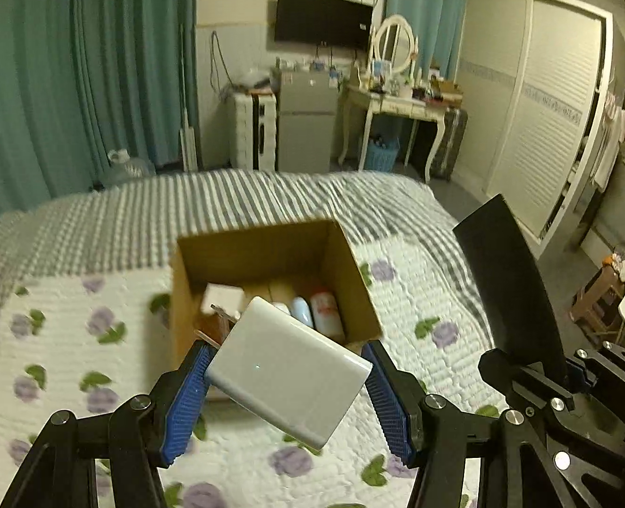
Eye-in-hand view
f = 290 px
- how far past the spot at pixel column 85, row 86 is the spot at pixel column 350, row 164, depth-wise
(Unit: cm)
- about 102.8cm
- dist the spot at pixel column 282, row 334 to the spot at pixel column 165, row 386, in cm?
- about 4.6cm
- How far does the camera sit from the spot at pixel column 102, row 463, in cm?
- about 20.4cm
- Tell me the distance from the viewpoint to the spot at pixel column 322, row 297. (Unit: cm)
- about 40.8cm
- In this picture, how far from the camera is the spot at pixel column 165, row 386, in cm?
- about 7.9cm
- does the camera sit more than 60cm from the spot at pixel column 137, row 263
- no
